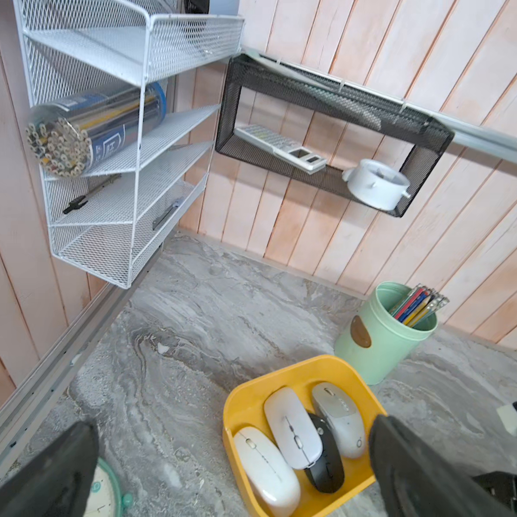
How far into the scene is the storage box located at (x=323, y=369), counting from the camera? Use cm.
48.3 centimeters

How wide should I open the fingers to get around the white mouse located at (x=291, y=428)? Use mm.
56 millimeters

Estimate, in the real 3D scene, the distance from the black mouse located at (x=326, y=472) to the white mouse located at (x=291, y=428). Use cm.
6.8 centimeters

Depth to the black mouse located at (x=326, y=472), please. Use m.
0.389 meters

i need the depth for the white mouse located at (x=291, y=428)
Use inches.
15.8 inches

